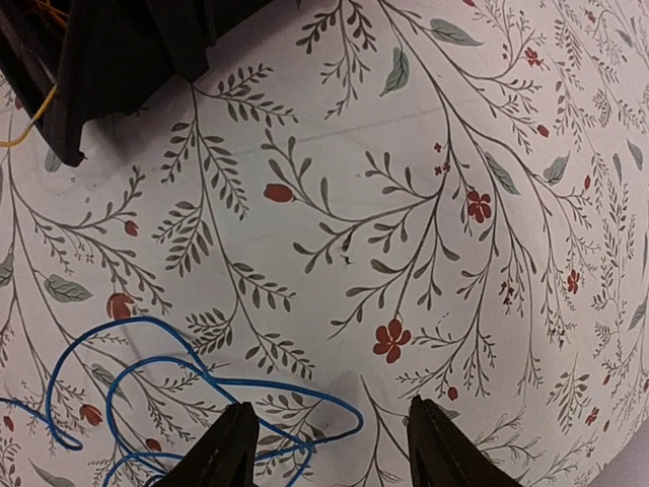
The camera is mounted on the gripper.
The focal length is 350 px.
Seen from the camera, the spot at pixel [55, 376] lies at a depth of 0.113 metres.
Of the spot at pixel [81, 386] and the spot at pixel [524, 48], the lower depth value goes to the spot at pixel [81, 386].
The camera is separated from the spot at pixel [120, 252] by 0.120 metres.
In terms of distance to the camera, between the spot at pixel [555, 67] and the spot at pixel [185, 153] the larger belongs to the spot at pixel [555, 67].
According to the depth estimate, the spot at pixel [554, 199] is 0.166 metres from the camera.
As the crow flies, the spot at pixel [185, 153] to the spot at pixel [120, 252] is 0.047 metres.
